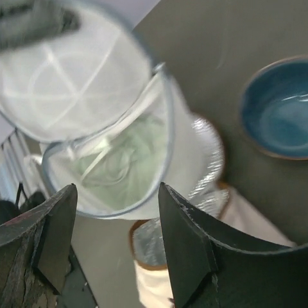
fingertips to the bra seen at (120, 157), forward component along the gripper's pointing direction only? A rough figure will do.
Roughly 5 in.

